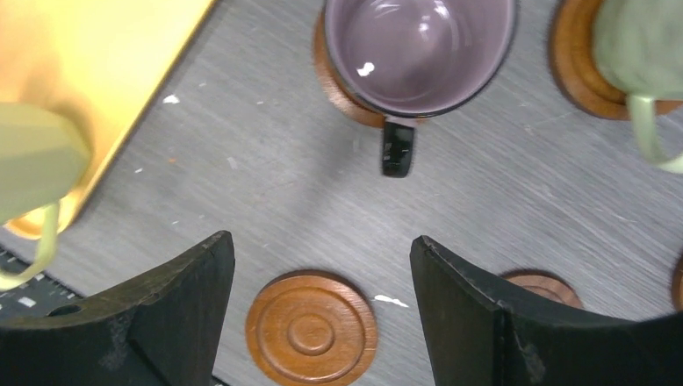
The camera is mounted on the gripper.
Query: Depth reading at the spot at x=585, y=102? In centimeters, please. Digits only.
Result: 25.8
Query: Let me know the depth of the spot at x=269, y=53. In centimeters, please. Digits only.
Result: 27.1
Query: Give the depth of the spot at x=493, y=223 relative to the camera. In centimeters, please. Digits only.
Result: 29.3
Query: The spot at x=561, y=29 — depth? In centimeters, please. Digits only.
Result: 25.1
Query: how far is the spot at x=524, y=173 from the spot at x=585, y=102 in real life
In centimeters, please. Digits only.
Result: 6.0
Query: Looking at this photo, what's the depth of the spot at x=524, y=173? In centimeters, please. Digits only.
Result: 28.4
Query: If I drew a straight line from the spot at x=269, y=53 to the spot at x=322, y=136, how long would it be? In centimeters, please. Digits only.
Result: 7.0
